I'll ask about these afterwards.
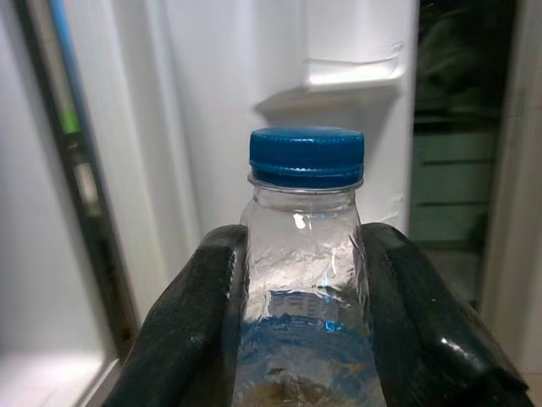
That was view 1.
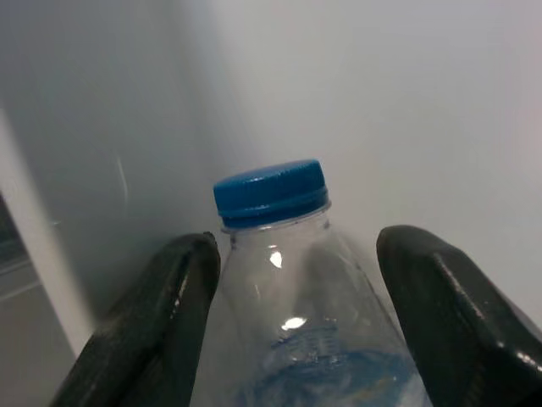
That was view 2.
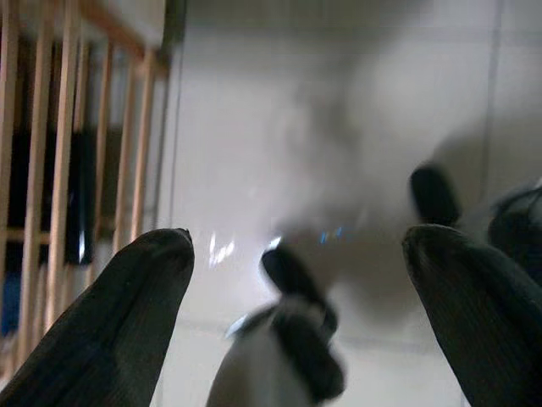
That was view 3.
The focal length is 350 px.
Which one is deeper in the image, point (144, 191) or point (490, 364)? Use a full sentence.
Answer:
Given point (490, 364) and point (144, 191), the farther one from the lens is point (144, 191).
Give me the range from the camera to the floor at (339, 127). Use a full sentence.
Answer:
The floor at (339, 127) appears at a camera distance of 0.629 m.
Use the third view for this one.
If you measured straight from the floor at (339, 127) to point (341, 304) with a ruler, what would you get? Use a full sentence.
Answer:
A straight line from the floor at (339, 127) to point (341, 304) would be 0.321 m long.
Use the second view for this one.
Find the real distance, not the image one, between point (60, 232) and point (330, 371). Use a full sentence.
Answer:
The estimated distance from point (330, 371) to point (60, 232) is 0.073 m.
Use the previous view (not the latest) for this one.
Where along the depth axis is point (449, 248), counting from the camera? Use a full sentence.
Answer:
Seen from the camera, point (449, 248) lies at a depth of 0.072 m.
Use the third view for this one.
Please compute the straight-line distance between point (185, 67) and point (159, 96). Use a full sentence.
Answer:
Point (185, 67) and point (159, 96) are 0.071 m apart.
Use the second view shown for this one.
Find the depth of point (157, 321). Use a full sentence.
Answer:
Looking through the camera, point (157, 321) is about 0.062 m away.
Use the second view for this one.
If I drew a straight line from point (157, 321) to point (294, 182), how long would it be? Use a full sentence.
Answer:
Taking depth into account, point (157, 321) and point (294, 182) are 0.045 m apart.
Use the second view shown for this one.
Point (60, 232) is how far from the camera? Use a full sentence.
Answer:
The distance between the lens and point (60, 232) is 0.075 m.
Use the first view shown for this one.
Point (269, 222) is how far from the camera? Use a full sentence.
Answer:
The distance from the camera to point (269, 222) is 0.087 m.
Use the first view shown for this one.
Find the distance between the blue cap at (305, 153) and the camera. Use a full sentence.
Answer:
The z-distance from the camera to the blue cap at (305, 153) is 0.074 m.
